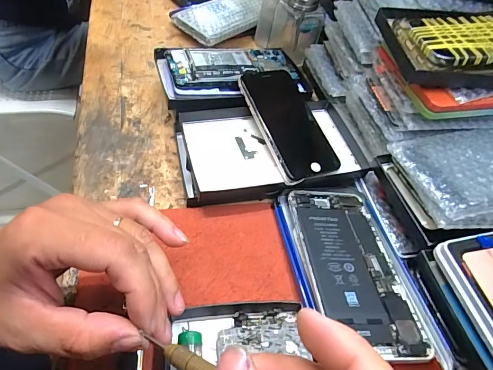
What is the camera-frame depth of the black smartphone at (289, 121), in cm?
39.1
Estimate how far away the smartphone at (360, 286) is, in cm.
30.5
